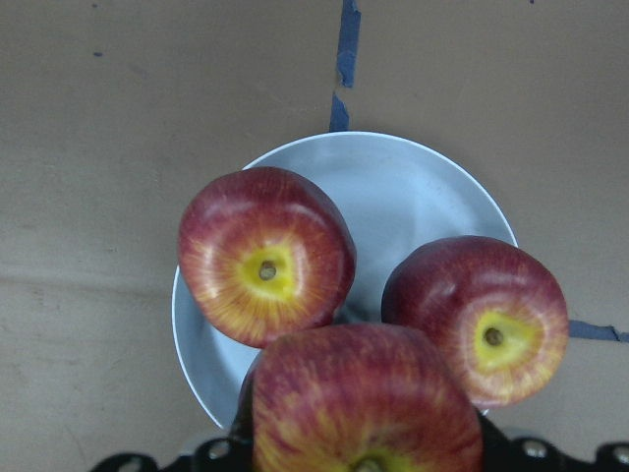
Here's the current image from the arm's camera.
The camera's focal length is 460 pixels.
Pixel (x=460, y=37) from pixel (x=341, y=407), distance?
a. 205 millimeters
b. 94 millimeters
a.
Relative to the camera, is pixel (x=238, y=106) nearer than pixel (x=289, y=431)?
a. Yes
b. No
b.
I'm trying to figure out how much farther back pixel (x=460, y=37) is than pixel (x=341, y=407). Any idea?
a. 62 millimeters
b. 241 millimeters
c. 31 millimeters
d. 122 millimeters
d.
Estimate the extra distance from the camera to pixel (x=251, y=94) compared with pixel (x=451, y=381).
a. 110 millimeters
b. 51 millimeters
a.
